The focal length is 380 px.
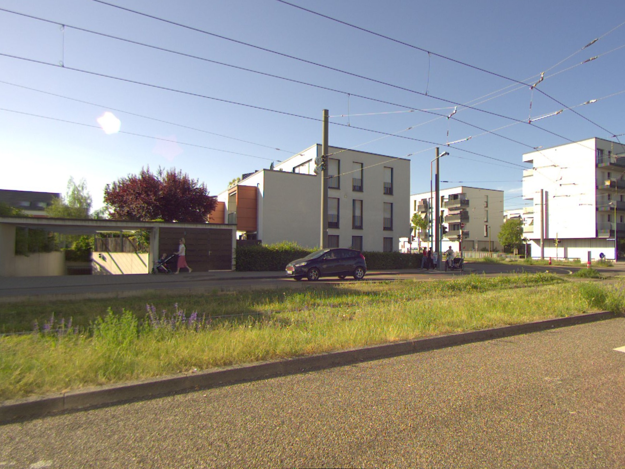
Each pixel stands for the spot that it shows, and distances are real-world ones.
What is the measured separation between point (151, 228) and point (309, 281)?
1049 centimetres

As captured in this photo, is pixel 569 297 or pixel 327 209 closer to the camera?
pixel 569 297

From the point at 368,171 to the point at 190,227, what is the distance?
1595 cm

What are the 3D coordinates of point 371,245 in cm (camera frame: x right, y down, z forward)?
(487, 87, 3164)

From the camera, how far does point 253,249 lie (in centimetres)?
2262

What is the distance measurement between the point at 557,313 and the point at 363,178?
82.0 ft

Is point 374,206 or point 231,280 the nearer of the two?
point 231,280

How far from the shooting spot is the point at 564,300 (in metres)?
7.98

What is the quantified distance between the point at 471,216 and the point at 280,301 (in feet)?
240

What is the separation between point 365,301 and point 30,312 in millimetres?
7359

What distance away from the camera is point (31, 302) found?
950 centimetres

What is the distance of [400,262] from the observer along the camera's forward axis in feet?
92.1

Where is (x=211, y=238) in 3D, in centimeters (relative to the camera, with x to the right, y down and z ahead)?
(-565, 23, 2183)

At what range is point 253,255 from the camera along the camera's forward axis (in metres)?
22.7

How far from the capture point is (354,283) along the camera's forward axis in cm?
1421

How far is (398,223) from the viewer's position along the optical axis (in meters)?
33.1

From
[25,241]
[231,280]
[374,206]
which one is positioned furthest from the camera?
[374,206]

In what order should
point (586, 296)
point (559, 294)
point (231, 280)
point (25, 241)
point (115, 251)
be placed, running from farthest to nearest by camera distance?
1. point (115, 251)
2. point (25, 241)
3. point (231, 280)
4. point (559, 294)
5. point (586, 296)

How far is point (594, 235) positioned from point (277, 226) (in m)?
48.9

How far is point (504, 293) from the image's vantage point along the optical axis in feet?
34.9

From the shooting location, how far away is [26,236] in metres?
22.3

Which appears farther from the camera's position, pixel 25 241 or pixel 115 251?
pixel 115 251

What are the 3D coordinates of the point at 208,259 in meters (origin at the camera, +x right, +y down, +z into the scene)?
(-5.79, 1.32, 21.70)
